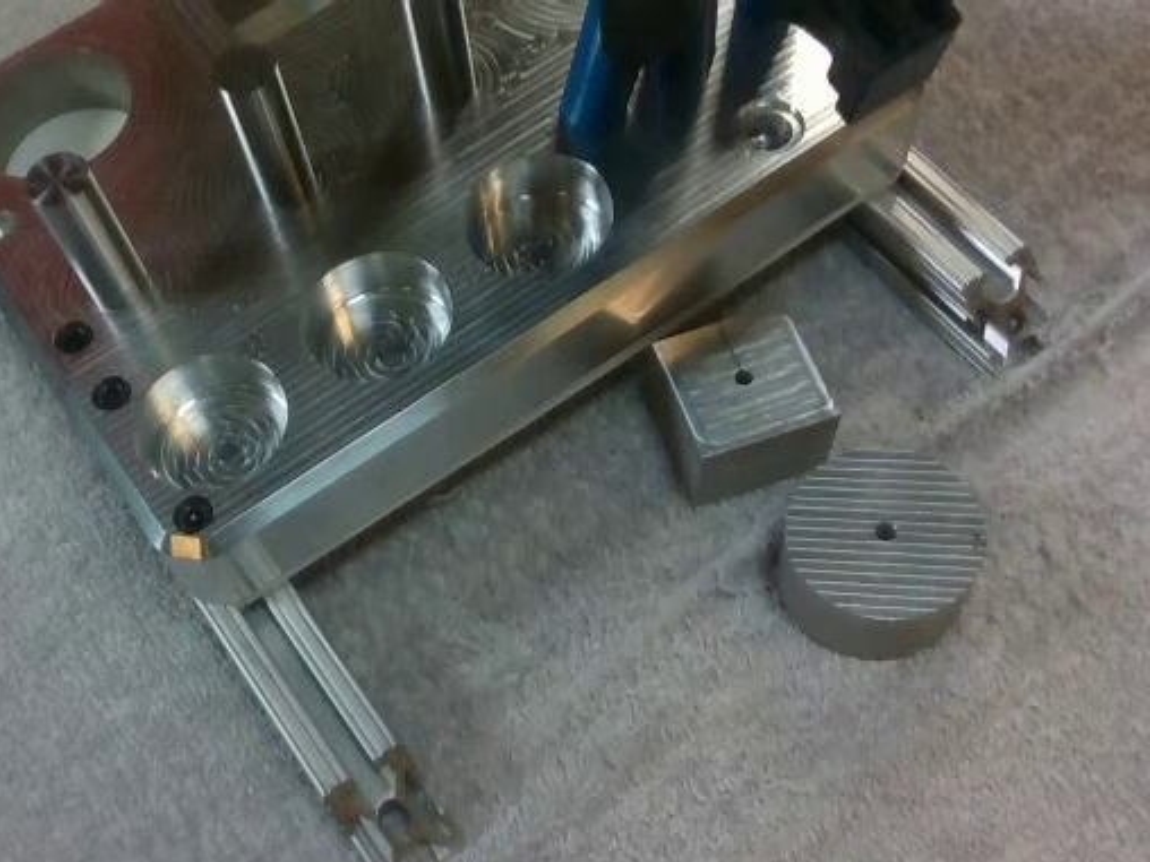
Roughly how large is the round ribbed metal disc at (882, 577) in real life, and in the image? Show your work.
Actual span ≈ 5.3 cm
Edges: (882, 453), (882, 657)
Span in the image = 657 - 453 = 204 px
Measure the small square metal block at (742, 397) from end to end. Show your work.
Actual span ≈ 4.7 cm
Edges: (718, 323), (771, 482)
Span in the image = sqrt((771 - 718)^2 + (482 - 323)^2) = 168 px
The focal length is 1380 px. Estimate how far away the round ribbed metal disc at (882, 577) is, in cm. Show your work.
Distance = focal length * actual span / span in the image = 1380 * 5.3 / 204 = 35.9 cm
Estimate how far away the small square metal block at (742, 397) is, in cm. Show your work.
Distance = focal length * actual span / span in the image = 1380 * 4.7 / 168 = 38.6 cm
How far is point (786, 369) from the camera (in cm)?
37.5
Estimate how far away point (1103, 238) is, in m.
0.413
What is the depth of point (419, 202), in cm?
38.0
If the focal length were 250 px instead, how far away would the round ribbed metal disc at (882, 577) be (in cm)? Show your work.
Distance = focal length * actual span / span in the image = 250 * 5.3 / 204 = 6.5 cm
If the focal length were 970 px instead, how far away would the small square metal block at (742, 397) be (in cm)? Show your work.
Distance = focal length * actual span / span in the image = 970 * 4.7 / 168 = 27.1 cm
